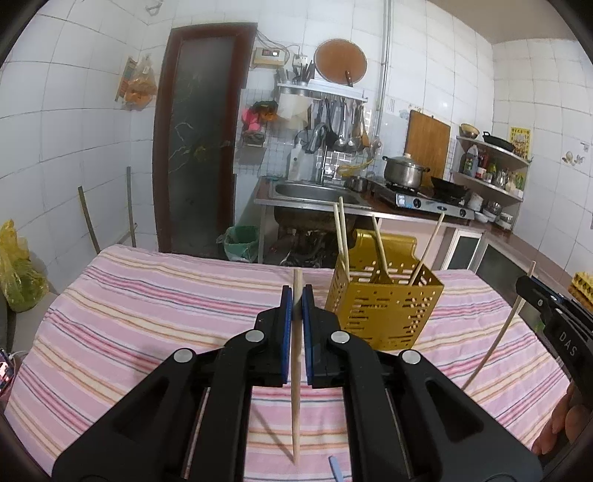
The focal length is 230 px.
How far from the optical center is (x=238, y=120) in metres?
1.35

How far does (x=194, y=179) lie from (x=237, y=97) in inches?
25.74

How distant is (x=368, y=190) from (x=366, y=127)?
44.2cm

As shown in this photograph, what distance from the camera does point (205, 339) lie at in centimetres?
29.1

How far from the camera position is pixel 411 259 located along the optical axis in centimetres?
33.8

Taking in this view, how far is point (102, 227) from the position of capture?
3.700 ft

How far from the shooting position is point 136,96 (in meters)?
1.07

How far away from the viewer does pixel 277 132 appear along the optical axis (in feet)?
4.59

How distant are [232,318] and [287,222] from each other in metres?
0.85

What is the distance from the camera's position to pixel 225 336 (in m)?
0.31

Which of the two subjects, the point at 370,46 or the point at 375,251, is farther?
the point at 370,46

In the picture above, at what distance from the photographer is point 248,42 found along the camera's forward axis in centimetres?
110.9

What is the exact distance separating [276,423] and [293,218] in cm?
99.2

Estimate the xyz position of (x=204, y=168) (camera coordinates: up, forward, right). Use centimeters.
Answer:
(48.2, 147.8, -64.7)

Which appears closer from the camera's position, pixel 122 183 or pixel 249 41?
pixel 249 41

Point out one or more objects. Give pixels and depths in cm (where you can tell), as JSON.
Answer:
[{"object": "wooden chopstick", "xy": [296, 389]}, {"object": "yellow perforated utensil holder", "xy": [383, 306], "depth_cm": 27.7}, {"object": "pink striped cloth", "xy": [148, 315], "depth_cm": 30.0}]

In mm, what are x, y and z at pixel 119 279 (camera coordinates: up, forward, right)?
(-85, 350, -351)

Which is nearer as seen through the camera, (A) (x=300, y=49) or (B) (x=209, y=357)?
(B) (x=209, y=357)
